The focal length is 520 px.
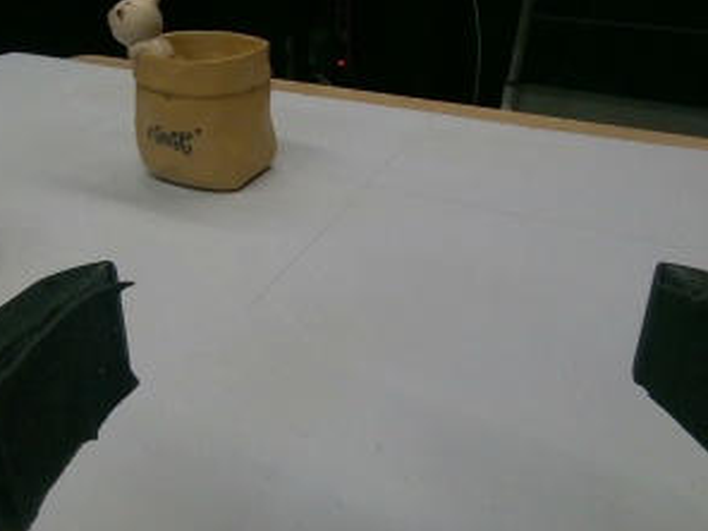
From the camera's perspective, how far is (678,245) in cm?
27.1

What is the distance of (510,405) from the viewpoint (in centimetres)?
18.2

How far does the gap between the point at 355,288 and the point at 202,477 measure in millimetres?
107

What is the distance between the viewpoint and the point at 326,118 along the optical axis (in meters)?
0.425

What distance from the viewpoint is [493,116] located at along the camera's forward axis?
0.481 meters

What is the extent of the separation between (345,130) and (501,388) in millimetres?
270

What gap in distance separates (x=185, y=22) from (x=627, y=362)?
151.1cm

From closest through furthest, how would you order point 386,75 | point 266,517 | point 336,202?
point 266,517 → point 336,202 → point 386,75

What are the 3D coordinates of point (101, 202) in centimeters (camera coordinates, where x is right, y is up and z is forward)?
(-14.7, 3.7, 29.6)

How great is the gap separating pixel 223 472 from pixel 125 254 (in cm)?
13.8

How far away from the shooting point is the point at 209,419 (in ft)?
0.567

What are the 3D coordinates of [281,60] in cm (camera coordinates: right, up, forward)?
(-24.0, 66.8, 168.8)

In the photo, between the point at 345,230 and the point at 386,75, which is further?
the point at 386,75

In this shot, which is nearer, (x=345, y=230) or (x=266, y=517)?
(x=266, y=517)

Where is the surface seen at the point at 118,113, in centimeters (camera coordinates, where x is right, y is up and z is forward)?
(-19.6, 12.6, 42.3)

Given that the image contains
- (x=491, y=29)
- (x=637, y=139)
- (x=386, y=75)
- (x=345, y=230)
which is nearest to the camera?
(x=345, y=230)

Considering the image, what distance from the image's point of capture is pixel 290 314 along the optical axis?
219mm

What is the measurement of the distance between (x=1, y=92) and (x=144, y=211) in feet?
0.975

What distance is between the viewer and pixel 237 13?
144.6cm

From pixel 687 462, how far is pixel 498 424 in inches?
2.25

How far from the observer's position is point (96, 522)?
0.142 m

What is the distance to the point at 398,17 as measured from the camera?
5.720 feet
